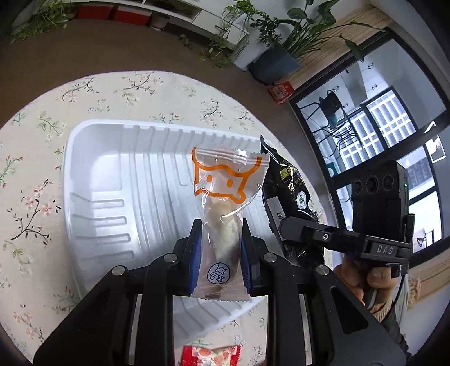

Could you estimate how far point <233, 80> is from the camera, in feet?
5.6
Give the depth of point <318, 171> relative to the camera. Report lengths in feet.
7.8
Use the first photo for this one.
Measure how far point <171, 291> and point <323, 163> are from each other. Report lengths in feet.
9.9
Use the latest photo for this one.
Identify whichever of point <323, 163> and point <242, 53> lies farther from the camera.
point <323, 163>
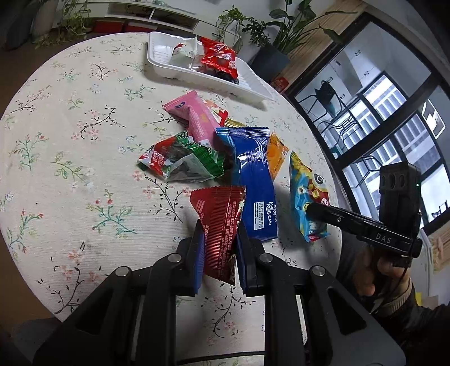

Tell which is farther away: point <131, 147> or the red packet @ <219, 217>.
point <131, 147>
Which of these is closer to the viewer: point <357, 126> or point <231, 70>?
point <231, 70>
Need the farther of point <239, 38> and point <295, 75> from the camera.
point <295, 75>
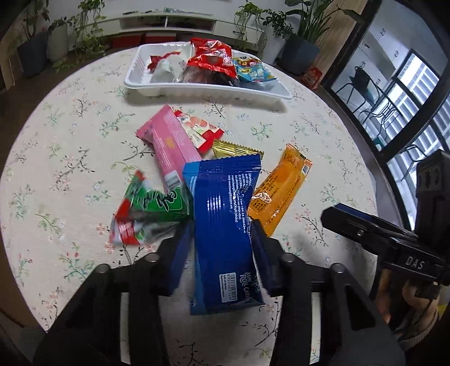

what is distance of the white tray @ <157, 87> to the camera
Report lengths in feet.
0.7
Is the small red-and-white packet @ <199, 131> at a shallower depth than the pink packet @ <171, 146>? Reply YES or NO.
NO.
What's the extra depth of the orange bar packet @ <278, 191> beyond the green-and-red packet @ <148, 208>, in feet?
0.2
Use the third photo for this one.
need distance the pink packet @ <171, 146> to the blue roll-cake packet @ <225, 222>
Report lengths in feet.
0.3
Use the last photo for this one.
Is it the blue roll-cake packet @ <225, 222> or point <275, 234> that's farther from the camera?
point <275, 234>
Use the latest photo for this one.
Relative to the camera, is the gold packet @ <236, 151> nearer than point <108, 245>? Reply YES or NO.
NO.
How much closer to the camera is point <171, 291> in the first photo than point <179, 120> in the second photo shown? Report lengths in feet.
0.6
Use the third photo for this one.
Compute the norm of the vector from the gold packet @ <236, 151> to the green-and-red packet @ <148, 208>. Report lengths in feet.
0.4
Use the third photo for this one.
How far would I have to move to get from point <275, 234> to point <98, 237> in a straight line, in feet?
0.6
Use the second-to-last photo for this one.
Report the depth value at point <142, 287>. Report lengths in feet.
0.2
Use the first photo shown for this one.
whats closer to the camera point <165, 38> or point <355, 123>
point <165, 38>
